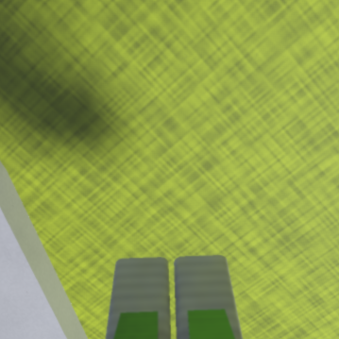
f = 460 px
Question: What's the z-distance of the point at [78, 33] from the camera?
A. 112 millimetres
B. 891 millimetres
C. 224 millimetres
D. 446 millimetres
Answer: A. 112 millimetres

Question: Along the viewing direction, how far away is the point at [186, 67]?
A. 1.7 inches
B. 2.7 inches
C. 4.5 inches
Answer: C. 4.5 inches

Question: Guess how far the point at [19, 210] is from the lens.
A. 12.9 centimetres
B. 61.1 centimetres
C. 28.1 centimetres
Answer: A. 12.9 centimetres

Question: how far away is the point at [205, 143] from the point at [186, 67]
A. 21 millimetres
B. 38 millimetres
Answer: A. 21 millimetres

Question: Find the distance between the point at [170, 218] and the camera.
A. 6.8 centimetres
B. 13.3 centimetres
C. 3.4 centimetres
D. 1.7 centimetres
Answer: B. 13.3 centimetres

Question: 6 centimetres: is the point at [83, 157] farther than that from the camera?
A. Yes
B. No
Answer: A. Yes

